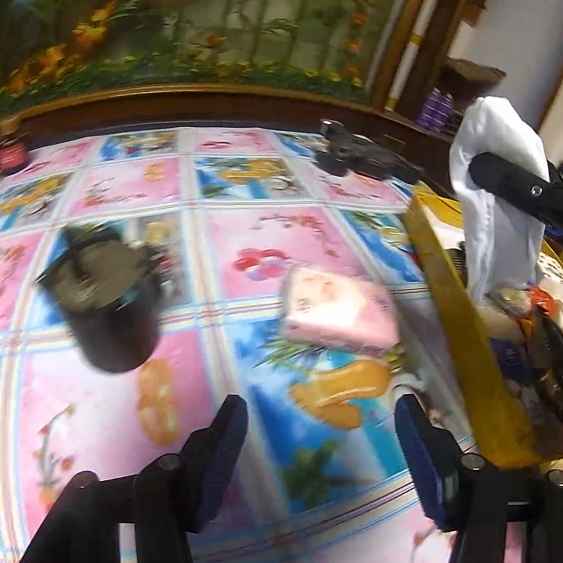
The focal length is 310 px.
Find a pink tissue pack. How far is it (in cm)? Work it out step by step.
Pixel: (331, 310)
Opposite edges: (284, 300), (396, 322)
Apparent size = √((396 − 284)² + (322 − 300)²) = 114 px
Physical size ≈ 7.3 cm
Distance from the camera = focal length × physical size ÷ apparent size = 310 × 7.3 ÷ 114 = 19.9 cm
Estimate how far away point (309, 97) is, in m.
0.991
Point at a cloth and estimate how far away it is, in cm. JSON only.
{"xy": [503, 239], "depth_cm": 12.6}
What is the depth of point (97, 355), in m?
0.133
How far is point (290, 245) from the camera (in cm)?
26.3
